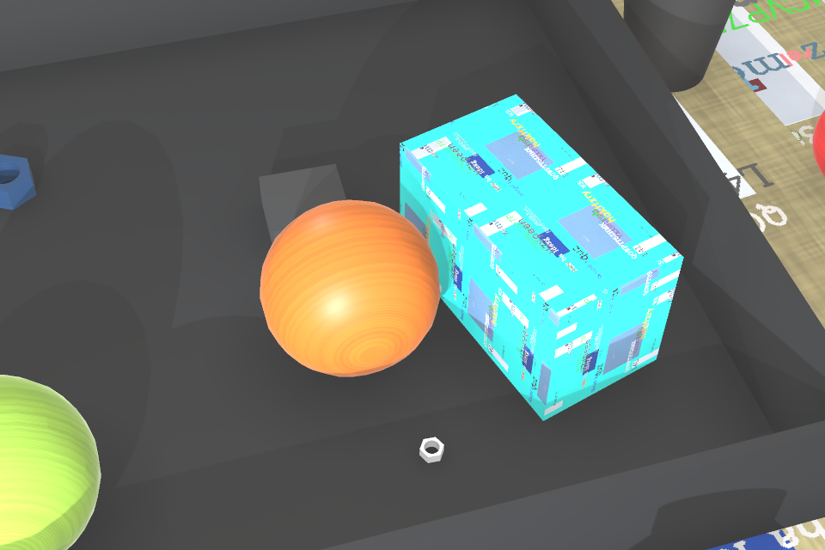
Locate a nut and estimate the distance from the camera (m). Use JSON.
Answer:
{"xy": [431, 443], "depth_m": 0.546}

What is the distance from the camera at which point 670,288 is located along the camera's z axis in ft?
1.763

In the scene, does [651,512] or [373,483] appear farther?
[373,483]

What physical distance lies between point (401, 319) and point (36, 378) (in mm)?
179

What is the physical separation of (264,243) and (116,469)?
0.477 feet

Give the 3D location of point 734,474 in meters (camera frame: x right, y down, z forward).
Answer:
(0.124, 0.077, 0.473)

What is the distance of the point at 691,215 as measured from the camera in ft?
1.941

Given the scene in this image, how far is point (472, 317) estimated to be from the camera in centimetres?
57.9

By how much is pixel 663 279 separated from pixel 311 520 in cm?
18.3

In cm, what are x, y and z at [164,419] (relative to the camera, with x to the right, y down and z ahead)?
(-11.3, 6.6, 55.6)

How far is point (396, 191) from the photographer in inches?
25.67

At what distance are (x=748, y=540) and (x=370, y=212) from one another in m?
0.214

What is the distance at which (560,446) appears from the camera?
54.8cm

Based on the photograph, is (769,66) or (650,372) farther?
(769,66)

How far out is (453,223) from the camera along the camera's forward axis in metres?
0.553

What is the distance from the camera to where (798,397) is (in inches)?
20.65

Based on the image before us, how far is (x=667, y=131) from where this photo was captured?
598mm

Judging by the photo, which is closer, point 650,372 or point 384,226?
point 384,226
